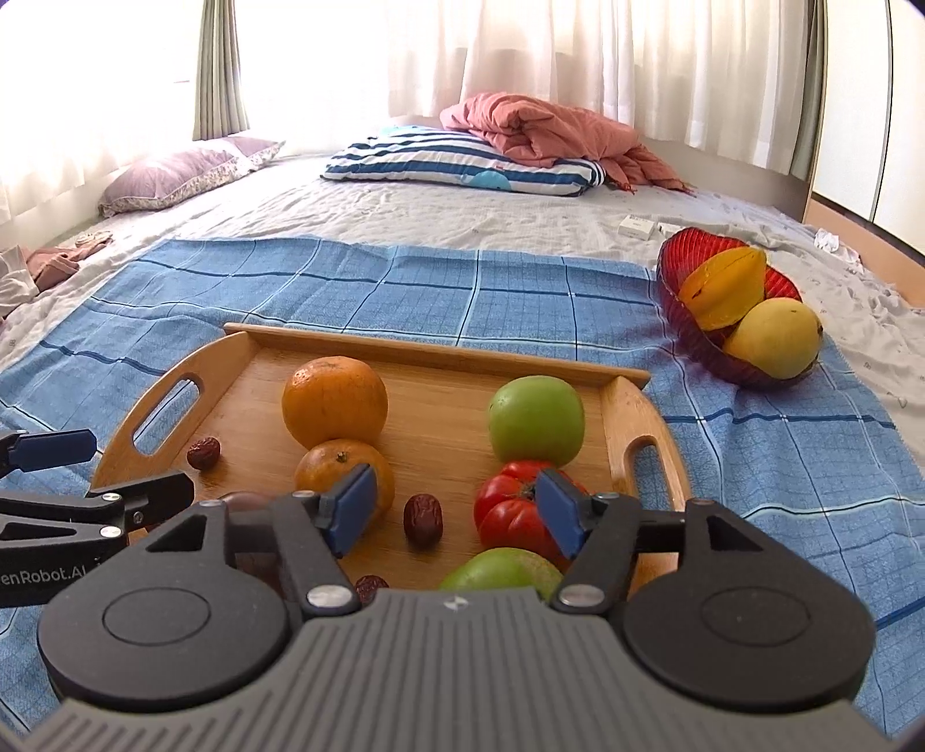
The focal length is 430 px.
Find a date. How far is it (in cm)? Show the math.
Position in the image: (424, 519)
Opposite edges: (403, 524), (443, 520)
Apparent size = √((443 − 403)² + (524 − 520)²) = 40 px
Physical size ≈ 2.2 cm
Distance from the camera = focal length × physical size / apparent size = 430 × 2.2 / 40 = 23.7 cm
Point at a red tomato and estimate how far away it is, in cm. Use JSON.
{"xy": [509, 512], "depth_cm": 19.9}
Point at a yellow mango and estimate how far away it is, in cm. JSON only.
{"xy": [775, 339], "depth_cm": 32.4}
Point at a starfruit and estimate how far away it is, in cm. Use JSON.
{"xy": [723, 284], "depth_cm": 38.7}
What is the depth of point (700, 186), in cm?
135.8
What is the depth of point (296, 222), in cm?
73.3
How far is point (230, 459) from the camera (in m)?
0.266
